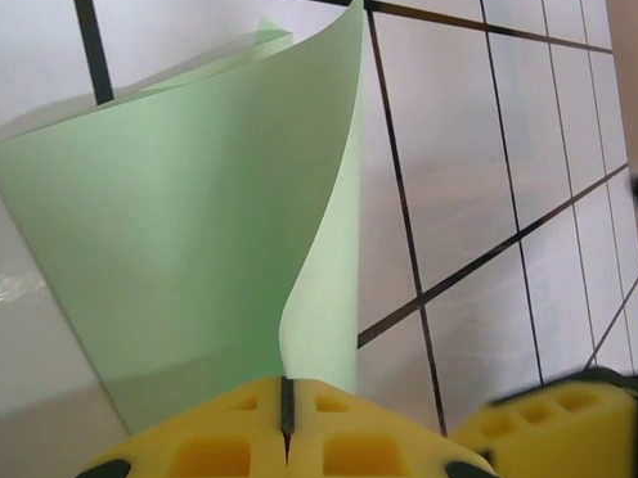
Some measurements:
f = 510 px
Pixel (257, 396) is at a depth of 83 mm.
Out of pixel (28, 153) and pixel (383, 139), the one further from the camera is pixel (383, 139).
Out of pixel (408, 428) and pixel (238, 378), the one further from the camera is pixel (238, 378).
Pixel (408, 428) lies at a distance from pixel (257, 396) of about 24 mm.
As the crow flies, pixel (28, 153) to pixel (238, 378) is 61 mm.
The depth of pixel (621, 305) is 414 mm.
